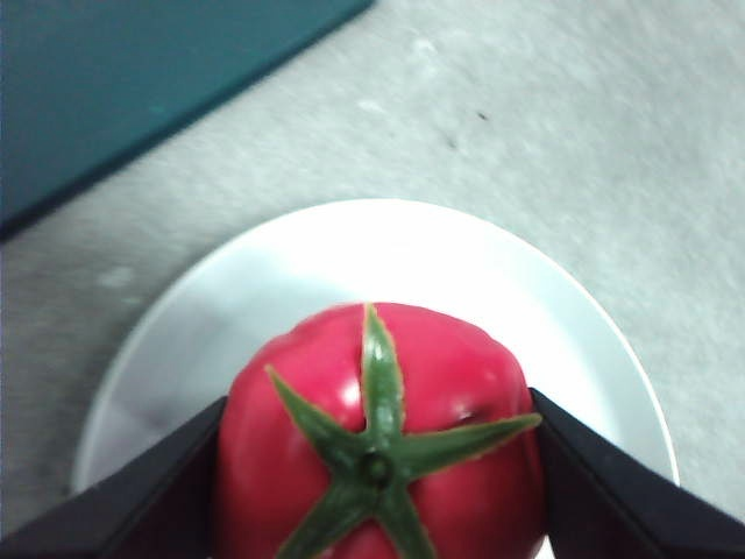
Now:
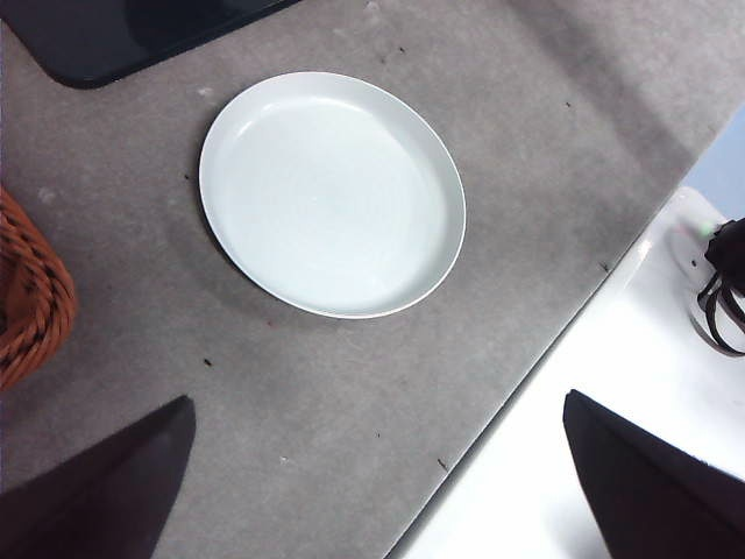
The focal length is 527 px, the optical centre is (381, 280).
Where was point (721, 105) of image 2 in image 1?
out of view
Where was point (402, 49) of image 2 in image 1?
[483, 116]
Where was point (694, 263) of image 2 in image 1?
out of view
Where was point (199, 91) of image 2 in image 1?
[104, 278]
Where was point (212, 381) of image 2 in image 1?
out of view
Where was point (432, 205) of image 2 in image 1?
hidden
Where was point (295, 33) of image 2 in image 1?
[289, 121]
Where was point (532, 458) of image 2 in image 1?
out of view
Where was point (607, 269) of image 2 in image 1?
out of view
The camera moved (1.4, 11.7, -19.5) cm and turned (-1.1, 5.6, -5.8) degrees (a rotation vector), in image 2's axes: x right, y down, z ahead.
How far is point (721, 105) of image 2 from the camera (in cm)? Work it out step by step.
Match in image 1: out of view, so can't triangulate
Estimated depth ≈ 57.8 cm
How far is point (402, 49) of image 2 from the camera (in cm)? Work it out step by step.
Match in image 1: (483, 116)
Lens distortion: small
Without the rotation = (483, 116) rotated by (1.1, -5.6, 5.8) degrees = (447, 116)
Shift in y = 116 - 49 = 67 px
Pixels from centre = 116 - 280 = -164 px
Depth = (focal length · move down - pixels from centre · move ahead) / shift = (527 · 11.7 - (-164) · (-19.5)) / 67 = (6165.9 - 3198) / 67 = 2967.9 / 67 = 44.3 cm
